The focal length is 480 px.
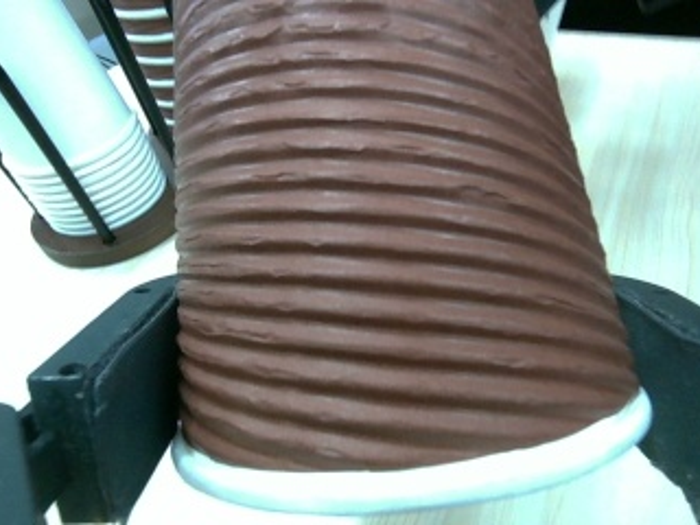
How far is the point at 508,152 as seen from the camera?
6.6cm

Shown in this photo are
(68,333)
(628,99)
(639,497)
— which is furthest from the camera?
(628,99)

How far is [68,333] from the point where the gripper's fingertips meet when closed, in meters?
0.203

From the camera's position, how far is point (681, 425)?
2.71 inches

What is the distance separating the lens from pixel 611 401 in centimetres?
6.6

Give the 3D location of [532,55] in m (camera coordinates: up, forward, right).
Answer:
(0.032, 0.074, 0.029)

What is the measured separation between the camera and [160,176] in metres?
0.297

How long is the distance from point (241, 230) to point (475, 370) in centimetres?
3.5

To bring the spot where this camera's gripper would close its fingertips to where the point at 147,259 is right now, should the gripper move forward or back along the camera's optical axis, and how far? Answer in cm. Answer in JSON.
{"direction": "forward", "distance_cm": 16.2}

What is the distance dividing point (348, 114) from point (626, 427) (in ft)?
0.187

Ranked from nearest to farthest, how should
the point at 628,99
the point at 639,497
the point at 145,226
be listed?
1. the point at 639,497
2. the point at 145,226
3. the point at 628,99

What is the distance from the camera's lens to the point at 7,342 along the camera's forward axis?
0.242 m

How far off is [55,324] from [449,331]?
253 millimetres

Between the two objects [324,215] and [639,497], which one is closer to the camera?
[324,215]

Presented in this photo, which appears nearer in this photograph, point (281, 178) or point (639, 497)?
point (281, 178)

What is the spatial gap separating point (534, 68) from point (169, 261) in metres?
0.240

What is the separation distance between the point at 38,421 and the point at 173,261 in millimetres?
217

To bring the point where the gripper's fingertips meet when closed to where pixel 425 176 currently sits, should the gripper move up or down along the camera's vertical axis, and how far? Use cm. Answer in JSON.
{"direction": "up", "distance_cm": 1.8}

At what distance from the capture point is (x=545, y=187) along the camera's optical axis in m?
0.067

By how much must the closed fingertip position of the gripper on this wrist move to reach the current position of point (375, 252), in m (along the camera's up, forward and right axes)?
(0.008, -0.053, -0.008)

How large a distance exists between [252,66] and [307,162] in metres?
0.017

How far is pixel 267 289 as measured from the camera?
0.204ft

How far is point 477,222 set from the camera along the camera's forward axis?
61 mm

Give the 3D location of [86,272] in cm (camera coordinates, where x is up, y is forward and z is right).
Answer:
(-0.6, 27.3, -15.2)

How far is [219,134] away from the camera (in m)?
0.069

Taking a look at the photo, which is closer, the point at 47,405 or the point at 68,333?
the point at 47,405

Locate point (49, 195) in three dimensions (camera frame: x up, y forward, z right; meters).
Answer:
(0.036, 0.258, -0.164)
